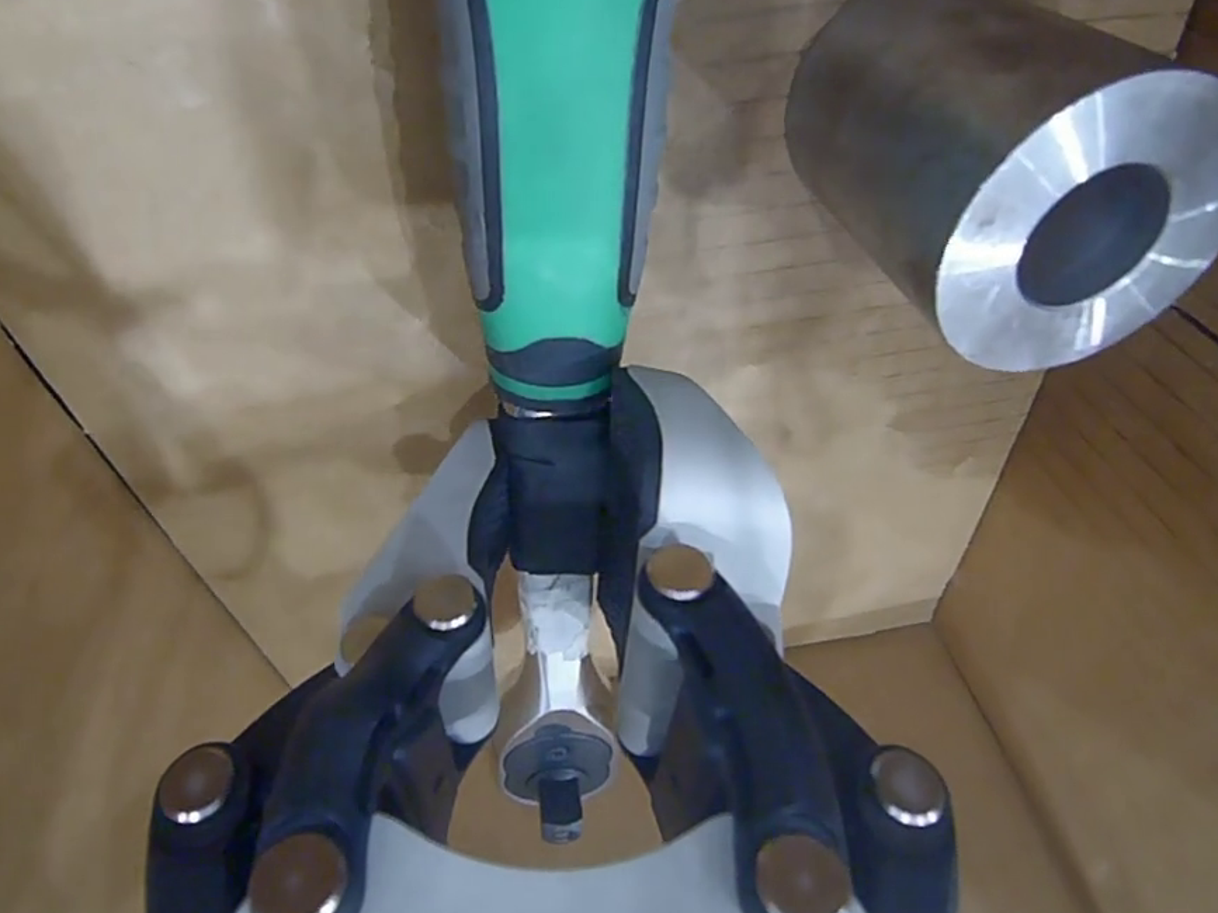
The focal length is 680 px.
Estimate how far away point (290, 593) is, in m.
0.18
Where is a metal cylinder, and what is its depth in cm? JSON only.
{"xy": [1026, 167], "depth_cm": 7.6}
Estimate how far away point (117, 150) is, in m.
0.11
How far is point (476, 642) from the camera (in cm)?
8.4
